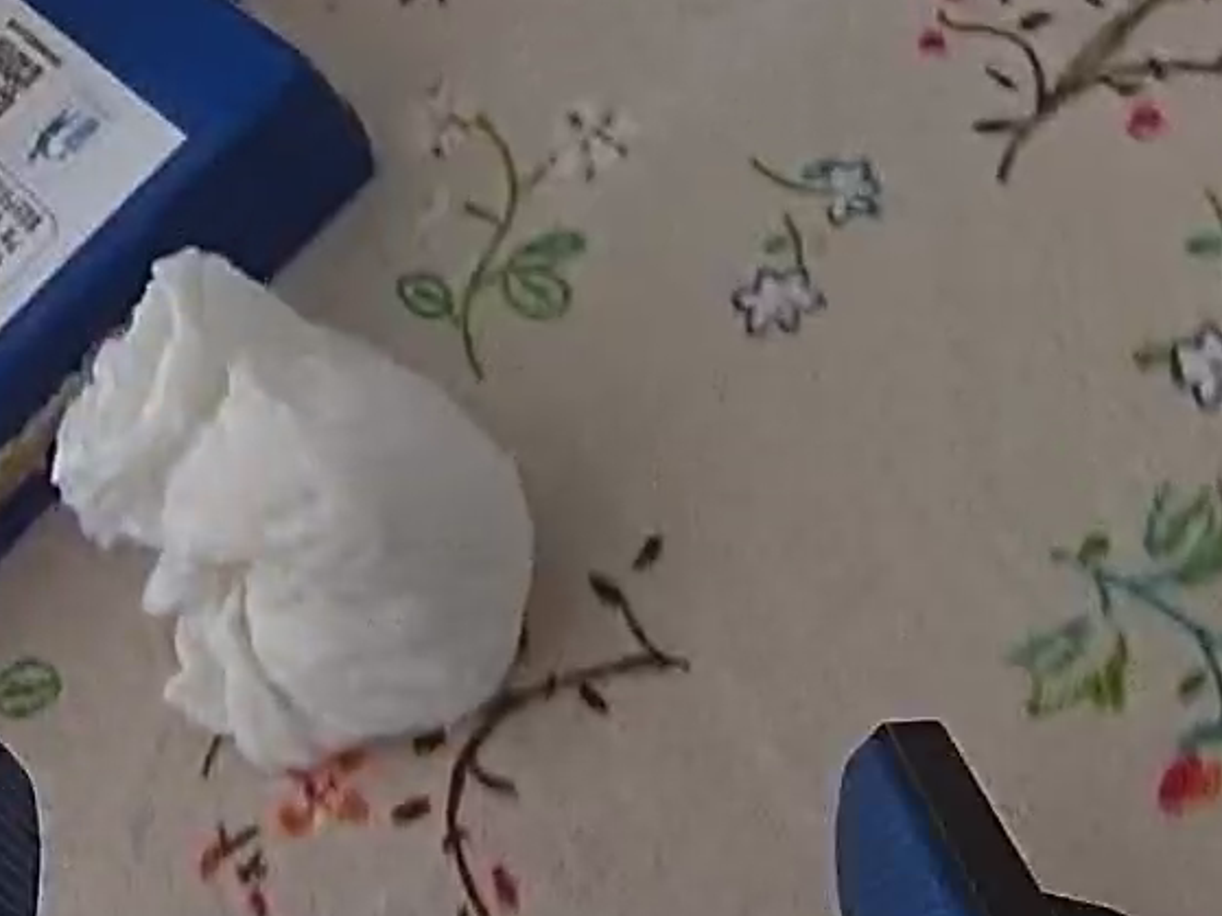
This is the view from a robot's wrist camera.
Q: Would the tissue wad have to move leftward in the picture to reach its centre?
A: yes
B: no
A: B: no
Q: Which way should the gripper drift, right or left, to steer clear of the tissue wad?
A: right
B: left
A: A: right
